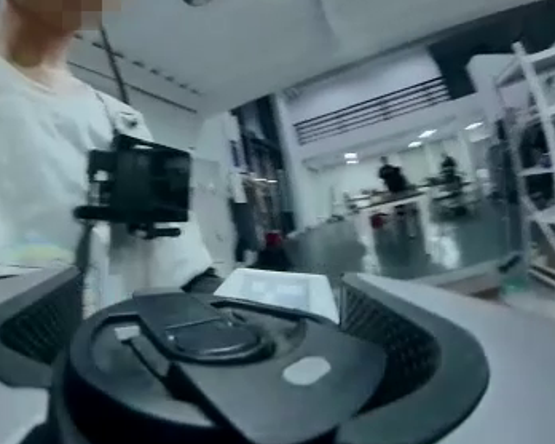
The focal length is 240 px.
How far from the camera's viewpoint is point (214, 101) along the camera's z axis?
2.68 meters

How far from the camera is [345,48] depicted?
6.755 ft

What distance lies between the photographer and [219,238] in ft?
7.74

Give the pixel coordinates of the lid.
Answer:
(219, 371)

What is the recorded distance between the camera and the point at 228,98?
261.6cm

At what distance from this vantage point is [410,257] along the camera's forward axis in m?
3.02

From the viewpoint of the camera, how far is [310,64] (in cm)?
223.1

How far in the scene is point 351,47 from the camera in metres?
2.03

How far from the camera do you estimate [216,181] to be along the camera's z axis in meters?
2.40
